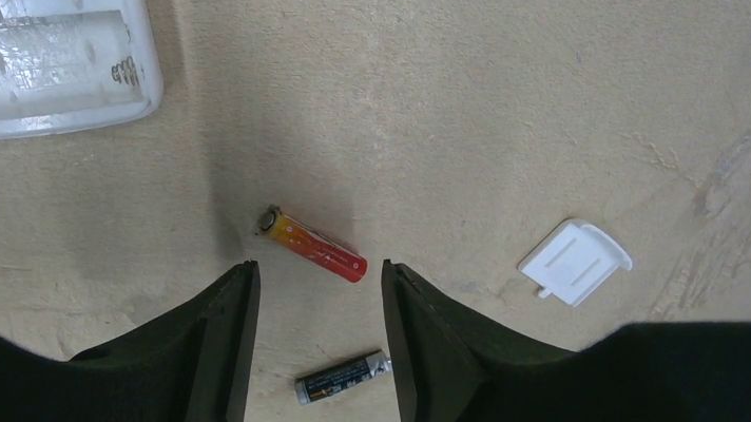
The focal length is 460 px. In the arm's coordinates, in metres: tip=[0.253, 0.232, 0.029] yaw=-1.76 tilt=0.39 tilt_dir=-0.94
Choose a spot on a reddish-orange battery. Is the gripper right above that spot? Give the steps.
Reddish-orange battery: pixel (291, 234)
Spot straight below the gripper: (315, 241)
Offset right in the image ≈ -0.008 m
Offset up in the image ≈ 0.005 m
Image right, in the arm's axes = (cos(yaw), sin(yaw)) = (cos(-1.76), sin(-1.76)) = (-0.188, -0.982)
Image up, in the arm's axes = (-sin(yaw), cos(yaw)) = (0.982, -0.188)
Move = offset right × image right + offset up × image up = -0.008 × (-0.188, -0.982) + 0.005 × (0.982, -0.188) = (0.006, 0.007) m
Target = tip + move = (0.253, 0.232) + (0.006, 0.007) = (0.259, 0.239) m
Distance to move = √(0.006² + 0.007²) = 0.009 m
Lined up (within 0.02 m)? 0.009 < 0.02, so yes
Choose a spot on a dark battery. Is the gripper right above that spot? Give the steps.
Dark battery: pixel (353, 371)
Spot straight below the gripper: (315, 241)
Offset right in the image ≈ 0.016 m
Offset up in the image ≈ -0.074 m
Image right, in the arm's axes = (cos(yaw), sin(yaw)) = (cos(-1.76), sin(-1.76)) = (-0.188, -0.982)
Image up, in the arm's axes = (-sin(yaw), cos(yaw)) = (0.982, -0.188)
Move = offset right × image right + offset up × image up = 0.016 × (-0.188, -0.982) + (-0.074) × (0.982, -0.188) = (-0.076, -0.002) m
Target = tip + move = (0.253, 0.232) + (-0.076, -0.002) = (0.177, 0.230) m
Distance to move = √((-0.076)² + (-0.002)²) = 0.076 m
Lined up (within 0.02 m)? 0.076 ≥ 0.02, so no
